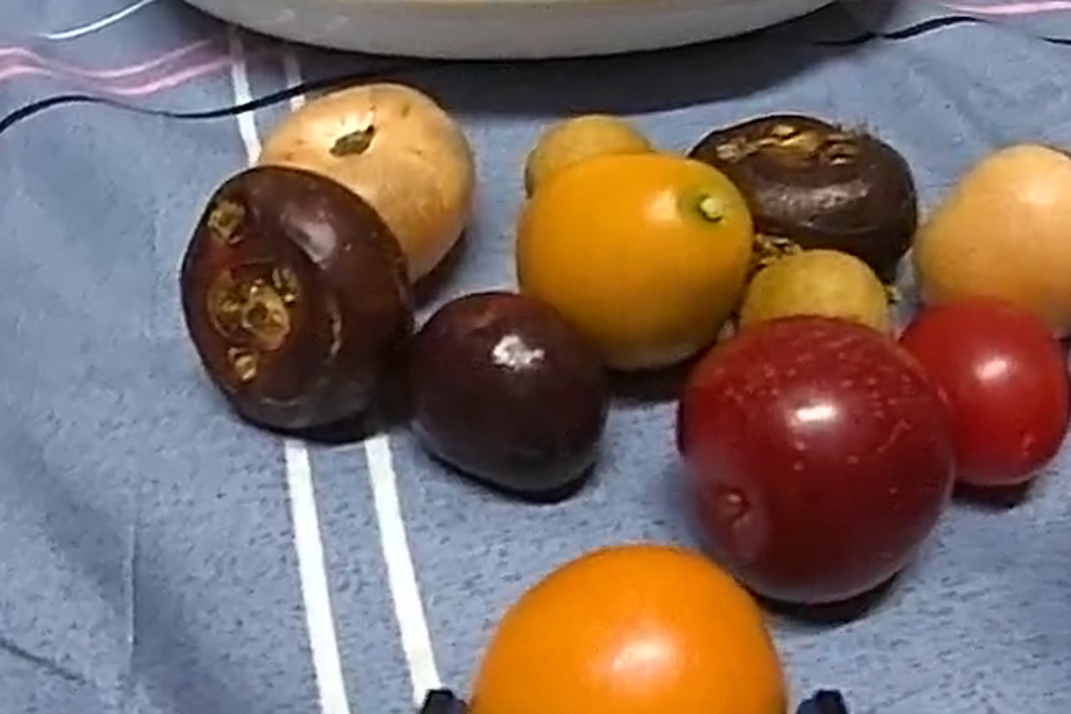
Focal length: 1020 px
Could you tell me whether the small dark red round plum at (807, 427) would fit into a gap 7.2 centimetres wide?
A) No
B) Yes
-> B)
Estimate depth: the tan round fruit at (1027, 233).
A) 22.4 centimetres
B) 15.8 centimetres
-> B)
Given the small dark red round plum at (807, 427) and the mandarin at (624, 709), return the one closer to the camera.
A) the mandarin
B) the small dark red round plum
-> A)
